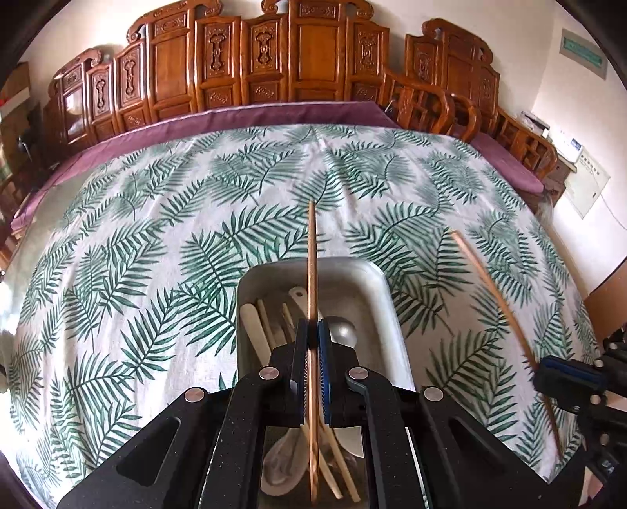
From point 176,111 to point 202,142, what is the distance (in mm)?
768

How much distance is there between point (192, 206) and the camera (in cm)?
31.8

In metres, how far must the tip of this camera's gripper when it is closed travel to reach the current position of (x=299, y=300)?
0.09

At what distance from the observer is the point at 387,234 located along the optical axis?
302 millimetres

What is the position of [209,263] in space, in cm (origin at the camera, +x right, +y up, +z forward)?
(-11.9, 0.3, 26.1)

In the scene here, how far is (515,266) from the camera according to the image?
29.1 centimetres

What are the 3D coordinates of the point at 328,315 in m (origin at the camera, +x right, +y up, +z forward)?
(0.015, -0.047, 0.230)

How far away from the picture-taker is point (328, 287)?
0.23 meters

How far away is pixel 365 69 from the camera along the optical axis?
0.85 metres

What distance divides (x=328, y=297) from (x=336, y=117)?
84.9 centimetres

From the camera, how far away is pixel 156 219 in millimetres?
300

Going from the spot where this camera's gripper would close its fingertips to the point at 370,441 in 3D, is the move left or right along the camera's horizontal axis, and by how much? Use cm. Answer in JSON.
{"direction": "right", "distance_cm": 1.7}

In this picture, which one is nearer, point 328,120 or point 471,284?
point 471,284

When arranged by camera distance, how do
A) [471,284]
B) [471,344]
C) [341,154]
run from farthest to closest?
[341,154]
[471,284]
[471,344]

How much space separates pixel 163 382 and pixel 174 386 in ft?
0.04

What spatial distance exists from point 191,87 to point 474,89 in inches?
60.52

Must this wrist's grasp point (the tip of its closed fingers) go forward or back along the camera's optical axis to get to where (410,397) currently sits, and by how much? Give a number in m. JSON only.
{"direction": "back", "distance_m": 0.060}

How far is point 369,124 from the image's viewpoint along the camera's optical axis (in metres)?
0.79

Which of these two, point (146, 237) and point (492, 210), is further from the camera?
point (492, 210)

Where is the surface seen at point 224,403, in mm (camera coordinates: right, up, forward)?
(-31, -48, 70)

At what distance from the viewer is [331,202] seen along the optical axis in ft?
1.09

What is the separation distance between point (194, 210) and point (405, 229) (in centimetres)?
30.1

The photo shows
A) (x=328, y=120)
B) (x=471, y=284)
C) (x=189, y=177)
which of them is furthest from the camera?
(x=328, y=120)

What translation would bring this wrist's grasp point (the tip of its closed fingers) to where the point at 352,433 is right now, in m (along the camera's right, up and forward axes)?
(0.030, -0.092, 0.019)

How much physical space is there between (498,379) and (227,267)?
1.117 ft

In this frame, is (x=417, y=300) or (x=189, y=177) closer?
(x=417, y=300)

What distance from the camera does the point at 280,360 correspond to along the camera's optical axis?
0.297ft
